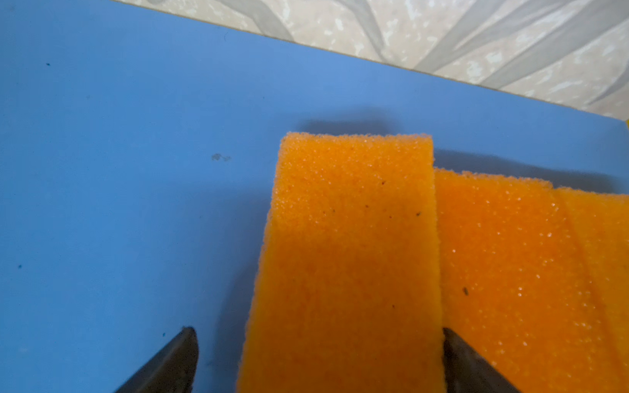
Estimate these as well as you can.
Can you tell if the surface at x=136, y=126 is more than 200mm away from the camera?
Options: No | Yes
No
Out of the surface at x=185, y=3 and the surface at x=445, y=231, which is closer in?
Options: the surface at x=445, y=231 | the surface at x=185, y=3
the surface at x=445, y=231
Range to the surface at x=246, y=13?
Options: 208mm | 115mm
208mm
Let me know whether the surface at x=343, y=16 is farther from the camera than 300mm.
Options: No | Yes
No
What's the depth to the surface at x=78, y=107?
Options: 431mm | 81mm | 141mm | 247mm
141mm
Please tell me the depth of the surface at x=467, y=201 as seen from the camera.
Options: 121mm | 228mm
121mm
